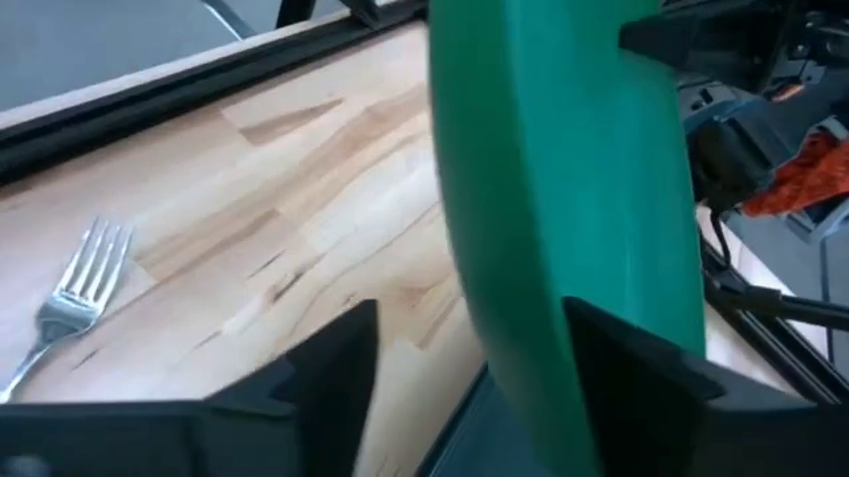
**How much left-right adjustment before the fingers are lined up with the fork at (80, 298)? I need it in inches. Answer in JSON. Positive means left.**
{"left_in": 7.9}

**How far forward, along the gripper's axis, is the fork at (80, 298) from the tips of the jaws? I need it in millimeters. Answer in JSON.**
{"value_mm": 109}

